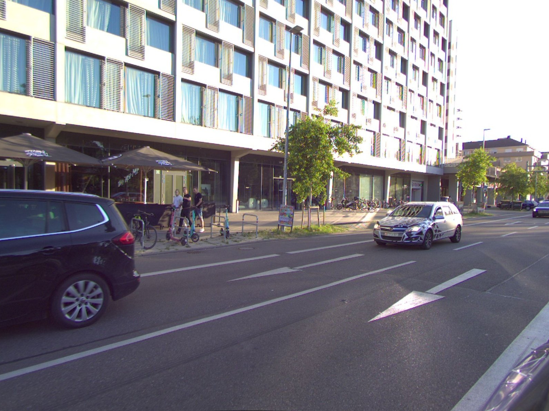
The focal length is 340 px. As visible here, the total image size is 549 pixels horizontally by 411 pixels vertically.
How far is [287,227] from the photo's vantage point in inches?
634

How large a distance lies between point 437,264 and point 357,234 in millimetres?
6891

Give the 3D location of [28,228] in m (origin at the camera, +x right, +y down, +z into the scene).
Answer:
(-2.80, 0.25, 3.68)

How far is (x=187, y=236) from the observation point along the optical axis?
1109 centimetres

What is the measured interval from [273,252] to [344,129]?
8.26 m

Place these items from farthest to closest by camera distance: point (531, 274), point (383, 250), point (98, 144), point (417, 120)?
point (417, 120) > point (98, 144) > point (383, 250) > point (531, 274)

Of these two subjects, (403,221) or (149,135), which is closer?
(403,221)

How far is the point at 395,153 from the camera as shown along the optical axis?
3675cm

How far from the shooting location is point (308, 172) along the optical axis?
15.4 metres

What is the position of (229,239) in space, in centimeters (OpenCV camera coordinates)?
(-166, 119, 1236)

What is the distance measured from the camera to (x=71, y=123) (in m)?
14.4

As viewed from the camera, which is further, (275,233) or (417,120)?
(417,120)

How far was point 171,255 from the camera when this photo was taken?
9.38 metres

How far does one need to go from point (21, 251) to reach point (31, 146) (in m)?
10.1

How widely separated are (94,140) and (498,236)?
19.3 metres

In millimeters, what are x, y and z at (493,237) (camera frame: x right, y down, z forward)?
(8496, 1212, 13958)

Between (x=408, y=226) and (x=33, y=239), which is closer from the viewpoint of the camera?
(x=33, y=239)

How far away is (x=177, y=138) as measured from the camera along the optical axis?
61.8 ft

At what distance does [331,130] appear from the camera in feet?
51.7

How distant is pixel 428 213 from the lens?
11841 mm

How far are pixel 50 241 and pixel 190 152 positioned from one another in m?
18.3

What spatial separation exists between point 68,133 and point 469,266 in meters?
17.5

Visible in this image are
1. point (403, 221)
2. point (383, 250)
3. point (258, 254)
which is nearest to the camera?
point (258, 254)
